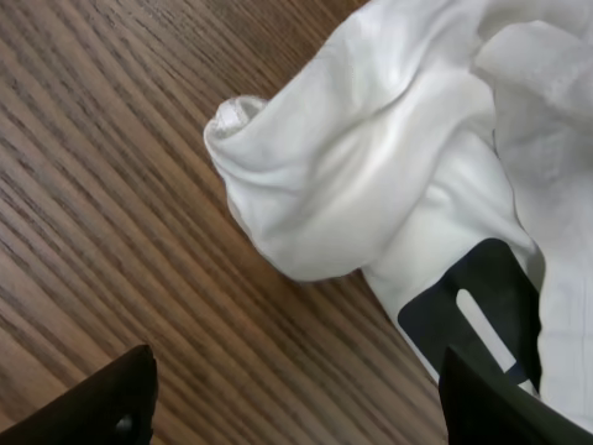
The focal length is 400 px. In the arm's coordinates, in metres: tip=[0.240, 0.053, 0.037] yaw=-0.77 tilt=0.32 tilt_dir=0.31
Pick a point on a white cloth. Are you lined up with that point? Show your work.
White cloth: at (445, 82)
Going straight down, the gripper lands at: (277, 292)
Error right in the image ~ 0.046 m
Error up in the image ~ 0.070 m
Image right, in the arm's axes = (cos(yaw), sin(yaw)) = (cos(-0.77), sin(-0.77)) = (0.718, -0.696)
Image up, in the arm's axes = (-sin(yaw), cos(yaw)) = (0.696, 0.718)
Move = error right * image right + error up * image up = 0.046 * (0.718, -0.696) + 0.070 * (0.696, 0.718) = (0.082, 0.018) m
New position = tip + move = (0.240, 0.053) + (0.082, 0.018) = (0.322, 0.071) m
Distance to move = sqrt(0.082**2 + 0.018**2) = 0.084 m
Lined up (within 0.02 m)? 0.084 >= 0.02, so no
